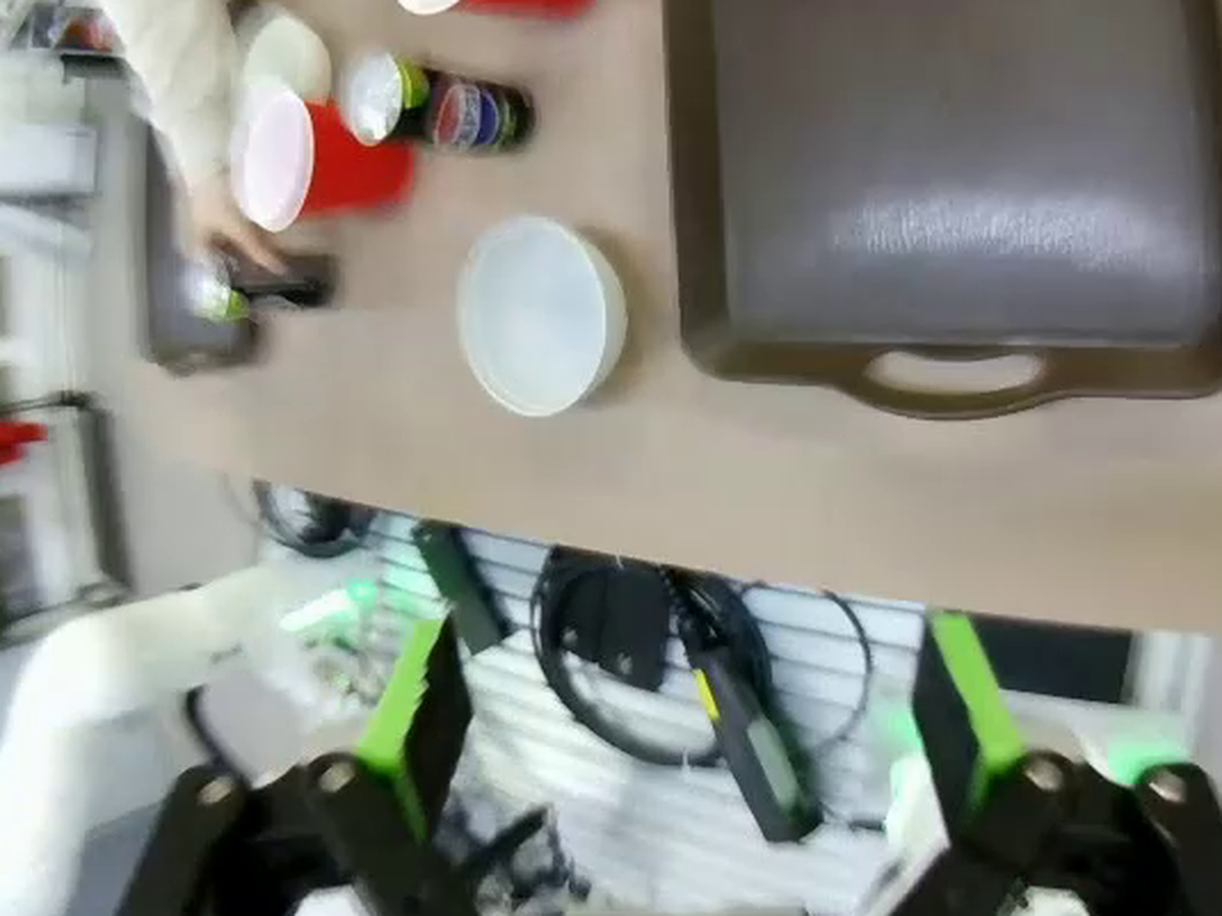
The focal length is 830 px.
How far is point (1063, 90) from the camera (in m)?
0.336
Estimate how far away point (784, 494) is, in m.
0.447
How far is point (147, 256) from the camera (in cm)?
82.1
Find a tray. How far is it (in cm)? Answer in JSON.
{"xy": [955, 129], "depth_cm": 36.8}
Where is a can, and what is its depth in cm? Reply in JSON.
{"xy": [403, 101], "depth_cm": 41.4}
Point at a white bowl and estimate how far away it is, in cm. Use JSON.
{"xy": [540, 295], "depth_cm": 49.0}
